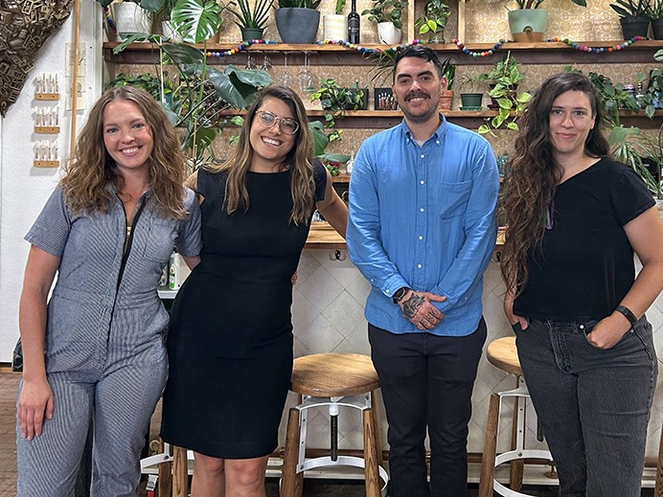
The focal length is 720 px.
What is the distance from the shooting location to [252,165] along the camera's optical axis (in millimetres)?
2165

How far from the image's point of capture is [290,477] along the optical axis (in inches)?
93.1

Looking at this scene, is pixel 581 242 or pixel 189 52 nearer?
pixel 581 242

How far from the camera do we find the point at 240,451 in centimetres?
211

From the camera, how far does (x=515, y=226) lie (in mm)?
1919

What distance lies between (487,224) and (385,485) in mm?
1035

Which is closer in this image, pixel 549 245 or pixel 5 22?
pixel 549 245

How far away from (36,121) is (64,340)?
10.5 ft

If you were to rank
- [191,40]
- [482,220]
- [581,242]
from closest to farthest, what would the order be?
[581,242] → [482,220] → [191,40]

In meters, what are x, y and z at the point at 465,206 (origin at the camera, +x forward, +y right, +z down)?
(2.19, 0.41, -0.13)

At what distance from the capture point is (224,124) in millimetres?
5249

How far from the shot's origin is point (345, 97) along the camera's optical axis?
16.4 ft

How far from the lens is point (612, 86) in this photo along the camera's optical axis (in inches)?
188

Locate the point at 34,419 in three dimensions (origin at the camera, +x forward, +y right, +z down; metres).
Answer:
(1.80, -0.73, 0.42)

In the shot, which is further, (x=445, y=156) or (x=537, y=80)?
(x=537, y=80)

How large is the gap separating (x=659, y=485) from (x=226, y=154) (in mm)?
3885

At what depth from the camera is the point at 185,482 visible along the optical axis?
8.15 ft

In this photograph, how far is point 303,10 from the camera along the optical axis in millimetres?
4944

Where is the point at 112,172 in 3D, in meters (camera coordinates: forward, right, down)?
(1.96, -0.59, -0.20)

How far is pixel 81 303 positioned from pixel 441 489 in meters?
1.18

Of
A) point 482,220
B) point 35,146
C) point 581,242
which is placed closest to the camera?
point 581,242

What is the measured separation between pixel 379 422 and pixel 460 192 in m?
1.17

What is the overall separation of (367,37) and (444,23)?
0.67 metres
